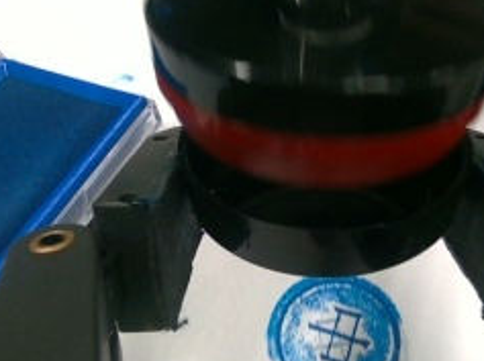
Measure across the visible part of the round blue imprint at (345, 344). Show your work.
Actual span ~ 4.3 cm
Edges: (268, 344), (401, 344)
Span in pixels = 401 - 268 = 133 px
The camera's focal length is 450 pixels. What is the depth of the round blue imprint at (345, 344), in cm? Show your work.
Depth = focal length * actual span / span in pixels = 450 * 4.3 / 133 = 14.5 cm
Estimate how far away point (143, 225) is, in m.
0.07
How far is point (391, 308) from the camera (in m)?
0.15
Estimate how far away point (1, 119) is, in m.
0.19
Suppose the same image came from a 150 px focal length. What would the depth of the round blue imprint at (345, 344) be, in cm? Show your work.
Depth = focal length * actual span / span in pixels = 150 * 4.3 / 133 = 4.8 cm
